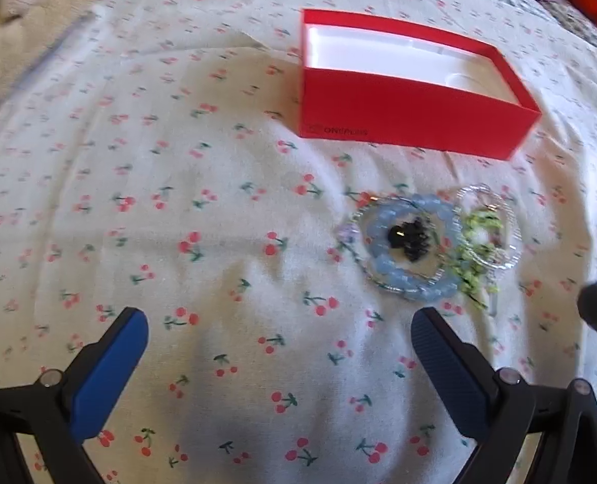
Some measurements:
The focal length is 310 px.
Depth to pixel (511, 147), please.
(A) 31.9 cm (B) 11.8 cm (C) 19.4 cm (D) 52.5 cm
(C) 19.4 cm
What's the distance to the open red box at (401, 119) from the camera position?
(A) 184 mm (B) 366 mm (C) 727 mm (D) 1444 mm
(A) 184 mm
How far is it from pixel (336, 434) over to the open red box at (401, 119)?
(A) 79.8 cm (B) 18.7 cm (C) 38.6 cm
(B) 18.7 cm
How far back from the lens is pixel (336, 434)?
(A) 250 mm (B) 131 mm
(B) 131 mm
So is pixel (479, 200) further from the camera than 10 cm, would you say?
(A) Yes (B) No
(A) Yes
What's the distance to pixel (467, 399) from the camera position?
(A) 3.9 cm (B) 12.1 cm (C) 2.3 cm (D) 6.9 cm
(D) 6.9 cm
